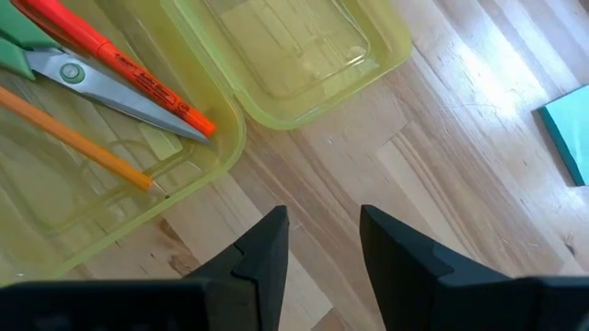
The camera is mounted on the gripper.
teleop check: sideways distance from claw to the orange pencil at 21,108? 0.153 m left
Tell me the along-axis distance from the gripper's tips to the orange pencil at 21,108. About 0.056 m
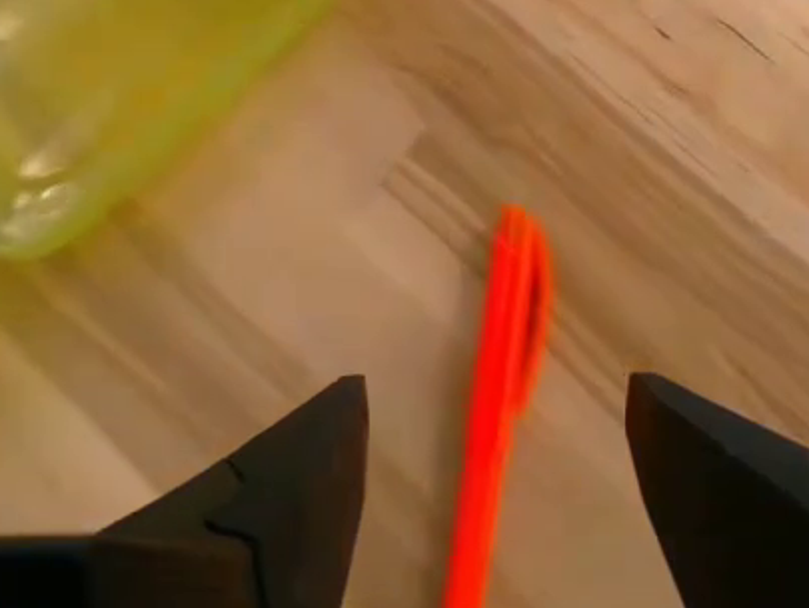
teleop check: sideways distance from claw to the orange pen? 0.009 m right
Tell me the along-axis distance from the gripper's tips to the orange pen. About 0.066 m
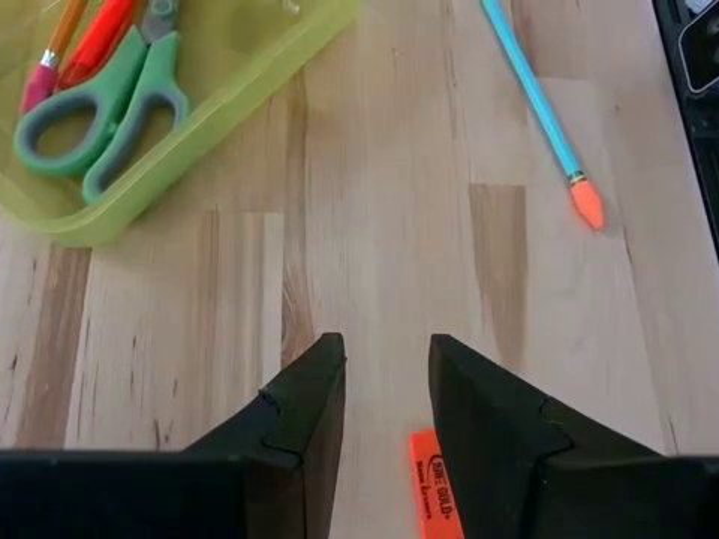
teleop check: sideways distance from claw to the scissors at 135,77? 0.124 m left
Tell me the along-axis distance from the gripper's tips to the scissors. About 0.176 m
